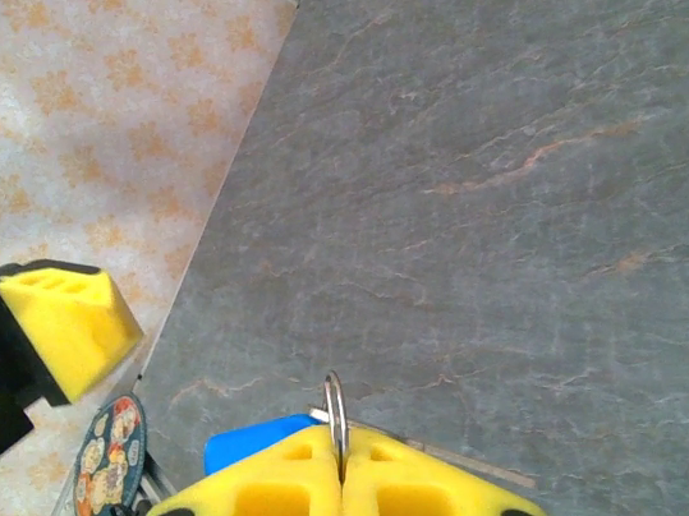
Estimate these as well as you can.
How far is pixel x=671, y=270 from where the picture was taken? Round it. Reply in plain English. Relative to the camera, pixel x=671, y=270 sits at a depth of 30 cm.
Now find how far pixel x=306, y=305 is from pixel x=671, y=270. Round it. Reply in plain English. The distance separating pixel x=671, y=270 and pixel x=306, y=305 is roughly 32 cm.
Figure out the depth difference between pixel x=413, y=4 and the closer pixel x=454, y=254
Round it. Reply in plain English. The camera's distance to pixel x=413, y=4 is greater than its distance to pixel x=454, y=254 by 14 cm.
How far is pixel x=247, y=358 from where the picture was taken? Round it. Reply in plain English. Pixel x=247, y=358 appears at a camera distance of 54 cm.
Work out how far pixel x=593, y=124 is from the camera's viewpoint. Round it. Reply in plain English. The camera sees pixel x=593, y=124 at a depth of 36 cm.
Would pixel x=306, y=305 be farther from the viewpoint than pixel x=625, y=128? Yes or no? Yes.
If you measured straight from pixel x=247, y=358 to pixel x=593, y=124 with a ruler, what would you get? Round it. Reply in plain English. The Euclidean distance from pixel x=247, y=358 to pixel x=593, y=124 measures 40 cm.
